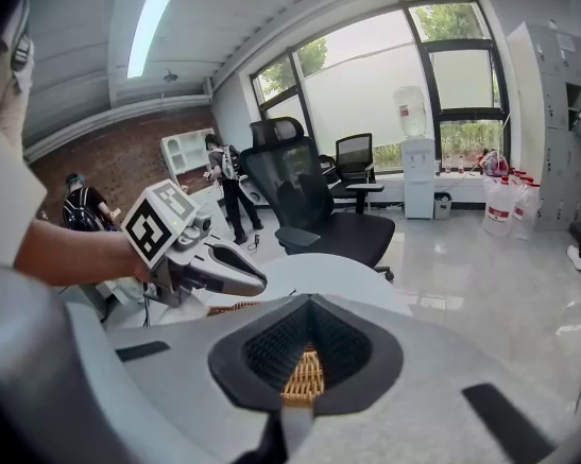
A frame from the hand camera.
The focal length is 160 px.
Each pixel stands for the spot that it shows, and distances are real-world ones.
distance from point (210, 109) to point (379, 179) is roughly 3.70 metres
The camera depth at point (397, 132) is 1.55 metres.
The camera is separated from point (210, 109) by 2.81 metres.
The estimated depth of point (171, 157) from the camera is 2.31 metres.
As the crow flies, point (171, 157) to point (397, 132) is 3.54 metres.
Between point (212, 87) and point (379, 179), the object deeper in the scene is point (212, 87).
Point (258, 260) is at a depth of 1.86 metres.
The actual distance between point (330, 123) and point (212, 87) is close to 2.59 metres.
